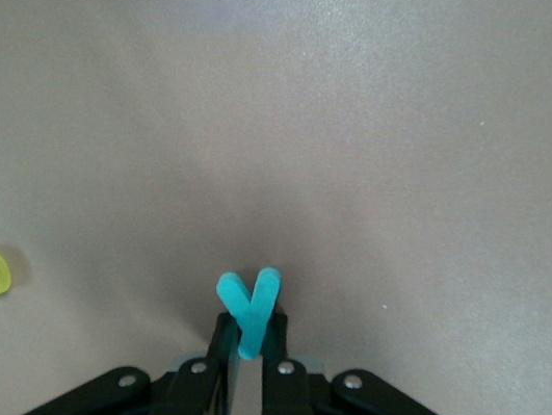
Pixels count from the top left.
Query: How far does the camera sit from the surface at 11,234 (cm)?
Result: I'd estimate 15.9 centimetres.
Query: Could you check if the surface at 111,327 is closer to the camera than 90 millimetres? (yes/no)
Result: no
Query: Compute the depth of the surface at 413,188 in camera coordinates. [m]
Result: Around 0.149 metres.
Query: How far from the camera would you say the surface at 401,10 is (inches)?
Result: About 5.5 inches from the camera.
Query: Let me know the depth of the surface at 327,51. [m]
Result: Depth: 0.143 metres.
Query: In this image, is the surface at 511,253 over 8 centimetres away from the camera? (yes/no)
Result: yes
